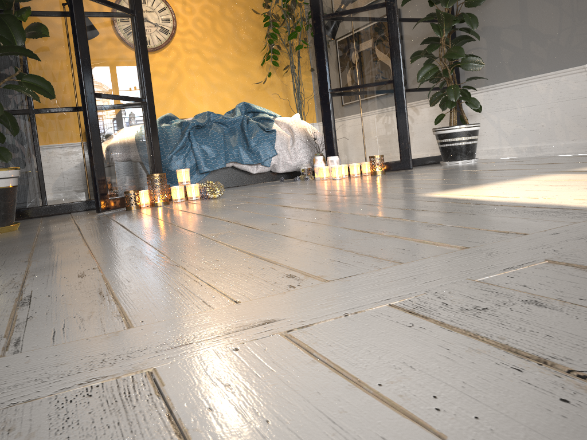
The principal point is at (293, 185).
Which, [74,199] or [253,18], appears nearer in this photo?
[74,199]

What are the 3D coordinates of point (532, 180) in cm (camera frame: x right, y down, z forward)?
(100, -2, 212)

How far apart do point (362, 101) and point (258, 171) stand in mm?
997

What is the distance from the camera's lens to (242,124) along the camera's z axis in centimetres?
416

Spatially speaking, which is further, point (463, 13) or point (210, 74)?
point (210, 74)

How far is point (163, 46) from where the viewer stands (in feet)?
19.4

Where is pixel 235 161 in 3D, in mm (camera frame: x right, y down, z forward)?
(-458, -185, 3990)

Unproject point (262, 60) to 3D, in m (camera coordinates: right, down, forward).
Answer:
(-0.39, -1.60, 6.51)

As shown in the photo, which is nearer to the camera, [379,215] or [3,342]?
[3,342]

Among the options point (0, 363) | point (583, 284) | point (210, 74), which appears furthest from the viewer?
point (210, 74)

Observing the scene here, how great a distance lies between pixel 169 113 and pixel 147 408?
4019 mm

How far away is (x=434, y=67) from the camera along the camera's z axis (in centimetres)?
368

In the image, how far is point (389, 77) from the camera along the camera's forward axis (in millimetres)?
3692

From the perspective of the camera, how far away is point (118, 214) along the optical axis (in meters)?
2.65

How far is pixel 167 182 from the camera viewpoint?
382 centimetres

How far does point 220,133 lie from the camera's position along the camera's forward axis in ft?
13.2

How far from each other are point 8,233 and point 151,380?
2088mm

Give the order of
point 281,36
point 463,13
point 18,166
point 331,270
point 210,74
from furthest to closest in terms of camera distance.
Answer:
1. point 281,36
2. point 210,74
3. point 463,13
4. point 18,166
5. point 331,270

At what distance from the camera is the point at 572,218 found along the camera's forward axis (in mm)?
1166

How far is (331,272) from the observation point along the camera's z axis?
90 centimetres

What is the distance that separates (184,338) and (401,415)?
32cm

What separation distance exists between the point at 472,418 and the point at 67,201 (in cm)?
313

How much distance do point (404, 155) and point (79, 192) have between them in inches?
87.4
